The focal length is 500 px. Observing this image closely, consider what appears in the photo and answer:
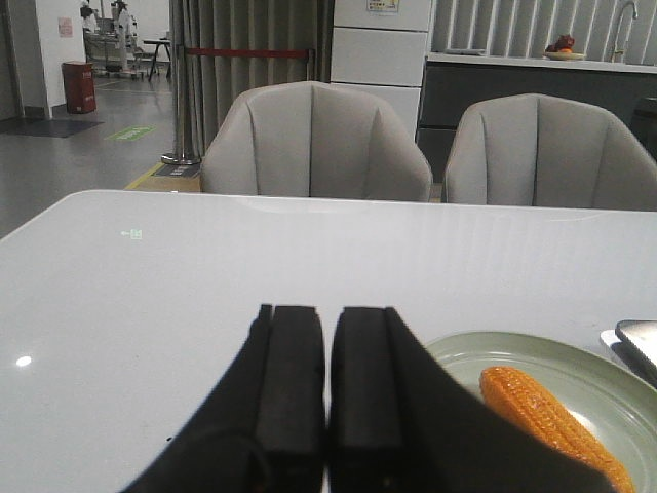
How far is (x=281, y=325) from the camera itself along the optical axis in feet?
0.338

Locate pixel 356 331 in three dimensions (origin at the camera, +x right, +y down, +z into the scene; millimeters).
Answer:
(6, 22, 104)

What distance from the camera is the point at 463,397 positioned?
0.261ft

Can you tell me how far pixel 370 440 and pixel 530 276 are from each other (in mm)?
607

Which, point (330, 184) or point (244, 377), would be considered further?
point (330, 184)

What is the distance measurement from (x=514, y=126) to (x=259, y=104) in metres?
0.601

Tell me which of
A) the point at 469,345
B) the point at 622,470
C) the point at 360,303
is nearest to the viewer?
the point at 622,470

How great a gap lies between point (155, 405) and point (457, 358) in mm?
246

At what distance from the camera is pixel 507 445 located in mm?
68

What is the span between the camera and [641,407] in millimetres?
377

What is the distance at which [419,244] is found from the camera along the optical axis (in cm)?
72.0

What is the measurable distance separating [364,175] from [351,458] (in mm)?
1096

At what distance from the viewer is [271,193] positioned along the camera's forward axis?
1156 mm

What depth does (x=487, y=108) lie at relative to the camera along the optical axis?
120.4 cm

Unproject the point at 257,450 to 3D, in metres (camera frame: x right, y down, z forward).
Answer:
(-0.010, 0.032, 0.072)

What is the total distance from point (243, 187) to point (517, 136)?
2.143ft

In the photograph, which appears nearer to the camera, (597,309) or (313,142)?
(597,309)

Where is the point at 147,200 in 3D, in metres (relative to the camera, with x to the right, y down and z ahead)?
(-0.306, -0.038, 0.850)

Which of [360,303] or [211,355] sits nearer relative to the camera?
[211,355]

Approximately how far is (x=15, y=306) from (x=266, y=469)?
543 mm

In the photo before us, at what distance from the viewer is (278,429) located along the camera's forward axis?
0.076 m

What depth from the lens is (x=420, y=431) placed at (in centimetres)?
7.1

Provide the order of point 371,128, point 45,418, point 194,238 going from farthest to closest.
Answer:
point 371,128
point 194,238
point 45,418
